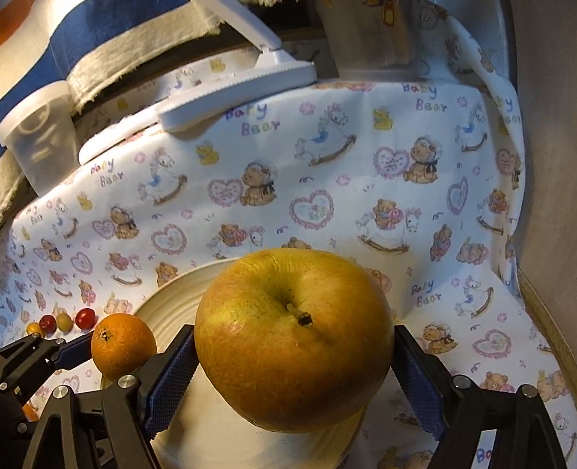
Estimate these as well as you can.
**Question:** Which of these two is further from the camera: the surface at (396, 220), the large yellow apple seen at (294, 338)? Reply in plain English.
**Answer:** The surface at (396, 220), I'd say.

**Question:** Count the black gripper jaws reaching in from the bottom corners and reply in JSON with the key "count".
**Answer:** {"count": 2}

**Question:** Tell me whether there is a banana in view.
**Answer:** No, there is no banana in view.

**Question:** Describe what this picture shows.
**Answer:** A black gripper is around a large yellow-orange, apple-like fruit in front of a pale round plate, with smaller round fruit-like objects to the left and a white cloth printed with teddy bears, hearts and rocking horses behind.

